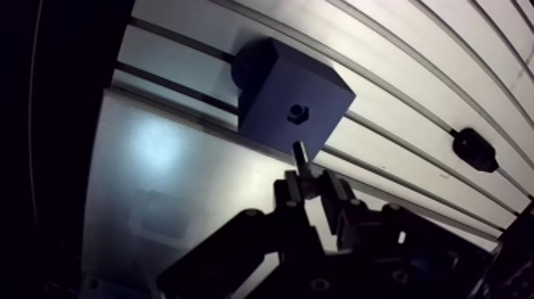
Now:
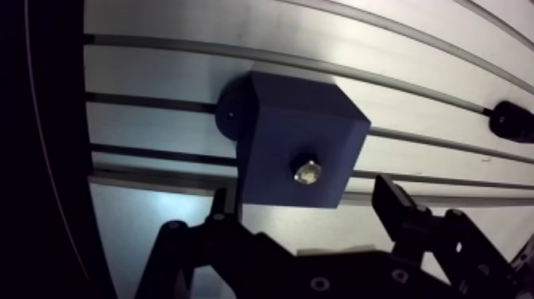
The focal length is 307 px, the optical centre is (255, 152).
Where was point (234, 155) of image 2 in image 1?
[236, 103]
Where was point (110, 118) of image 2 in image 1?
[143, 43]
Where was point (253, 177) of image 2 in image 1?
[255, 114]
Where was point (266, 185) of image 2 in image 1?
[262, 124]
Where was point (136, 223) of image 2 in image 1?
[131, 143]
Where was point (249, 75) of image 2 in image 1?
[269, 40]
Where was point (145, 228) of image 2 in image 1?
[137, 150]
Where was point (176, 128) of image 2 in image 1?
[196, 67]
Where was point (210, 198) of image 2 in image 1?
[205, 135]
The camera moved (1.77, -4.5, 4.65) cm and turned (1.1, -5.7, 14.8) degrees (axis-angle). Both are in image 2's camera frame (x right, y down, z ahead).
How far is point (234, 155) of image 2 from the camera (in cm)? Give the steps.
Same point in image 1: (236, 103)
Lens distortion: small
With the camera's turn undone = (236, 103) rotated by (-1.1, 5.7, -14.8) degrees = (255, 112)
Shift in y = 112 − 155 = -43 px
Pixels from centre = 112 − 152 = -40 px
Depth = (focal length × move down − pixels from centre × move ahead) ÷ shift = (307 × (-4.5) − (-40) × 4.65) ÷ (-43) = (-1381.5 − (-186)) ÷ (-43) = -1195.5 ÷ (-43) = 27.8 cm
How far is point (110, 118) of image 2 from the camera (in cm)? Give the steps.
Same point in image 1: (143, 43)
Lens distortion: too large to triangulate
Depth by eye ≈ 24.1 cm
